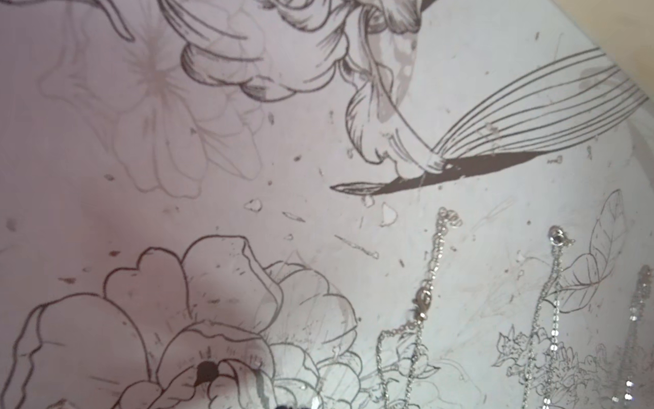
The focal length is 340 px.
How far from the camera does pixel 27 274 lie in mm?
76

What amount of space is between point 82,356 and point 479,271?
0.14 m

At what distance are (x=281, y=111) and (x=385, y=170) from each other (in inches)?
1.59

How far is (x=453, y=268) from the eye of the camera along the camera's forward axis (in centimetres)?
13.9

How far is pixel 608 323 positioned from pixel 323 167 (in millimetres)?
181

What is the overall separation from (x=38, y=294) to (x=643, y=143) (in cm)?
25.6

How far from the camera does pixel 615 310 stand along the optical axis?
192 millimetres

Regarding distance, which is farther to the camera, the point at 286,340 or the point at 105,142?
the point at 286,340

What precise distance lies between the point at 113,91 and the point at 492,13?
0.13 m

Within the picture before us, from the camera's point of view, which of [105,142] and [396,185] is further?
[396,185]

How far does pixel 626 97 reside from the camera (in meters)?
0.18

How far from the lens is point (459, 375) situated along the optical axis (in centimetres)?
14.5

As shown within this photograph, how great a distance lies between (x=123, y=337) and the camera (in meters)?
0.09

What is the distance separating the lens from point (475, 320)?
14.6 centimetres

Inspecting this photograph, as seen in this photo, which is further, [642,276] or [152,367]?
[642,276]

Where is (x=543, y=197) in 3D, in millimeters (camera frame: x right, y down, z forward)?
(92, -2, 159)

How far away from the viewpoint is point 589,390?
0.19 m

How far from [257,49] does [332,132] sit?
31mm

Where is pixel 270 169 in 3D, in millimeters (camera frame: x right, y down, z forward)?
(-17, -10, 103)

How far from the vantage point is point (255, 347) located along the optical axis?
104mm

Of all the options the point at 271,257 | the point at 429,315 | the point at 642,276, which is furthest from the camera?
the point at 642,276

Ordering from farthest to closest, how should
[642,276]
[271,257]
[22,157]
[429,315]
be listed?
[642,276], [429,315], [271,257], [22,157]

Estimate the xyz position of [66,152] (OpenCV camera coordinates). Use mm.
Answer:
(-63, -12, 79)
